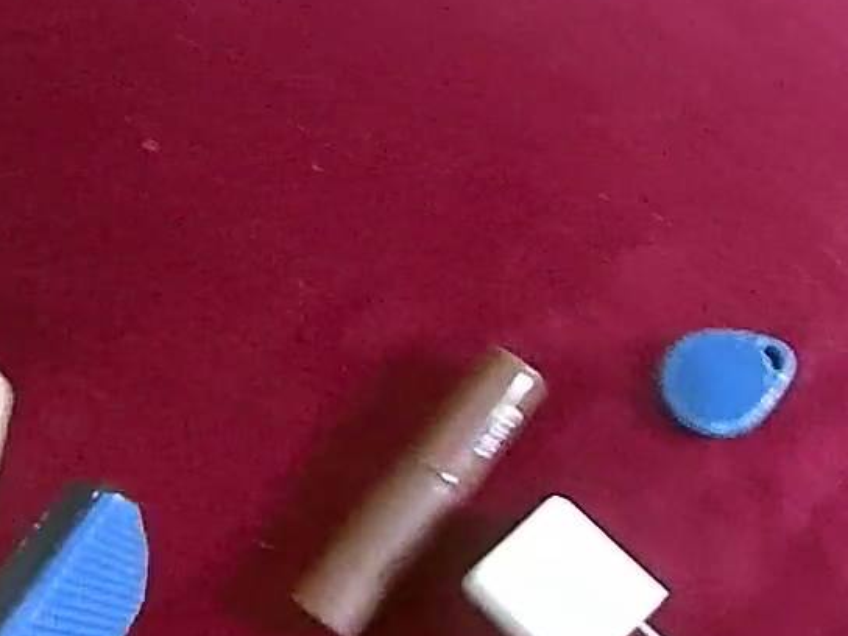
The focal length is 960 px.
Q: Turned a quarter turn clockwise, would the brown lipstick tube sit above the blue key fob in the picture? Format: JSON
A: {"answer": "yes"}
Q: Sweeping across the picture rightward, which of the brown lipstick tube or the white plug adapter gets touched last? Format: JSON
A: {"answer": "the white plug adapter"}
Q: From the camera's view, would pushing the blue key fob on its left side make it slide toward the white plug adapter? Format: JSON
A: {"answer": "no"}
